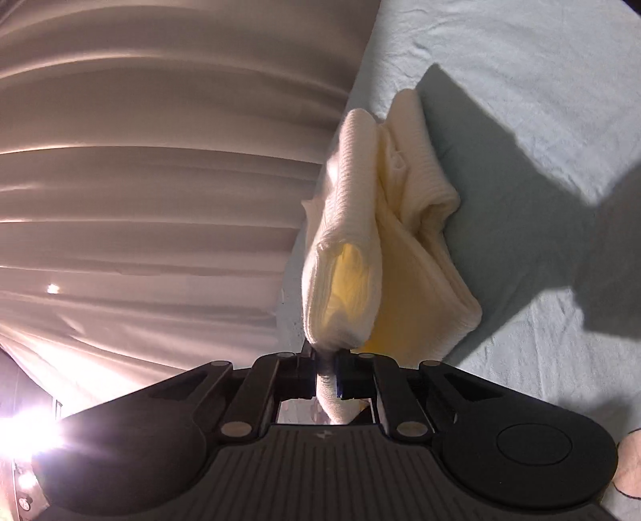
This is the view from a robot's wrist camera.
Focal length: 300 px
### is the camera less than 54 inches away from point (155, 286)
Yes.

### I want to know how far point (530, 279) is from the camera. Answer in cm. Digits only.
10.4

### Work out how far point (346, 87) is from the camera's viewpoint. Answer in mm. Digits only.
416

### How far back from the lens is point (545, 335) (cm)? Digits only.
9.4

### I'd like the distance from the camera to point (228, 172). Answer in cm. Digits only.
50.3

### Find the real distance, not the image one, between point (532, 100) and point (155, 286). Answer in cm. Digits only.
81.0

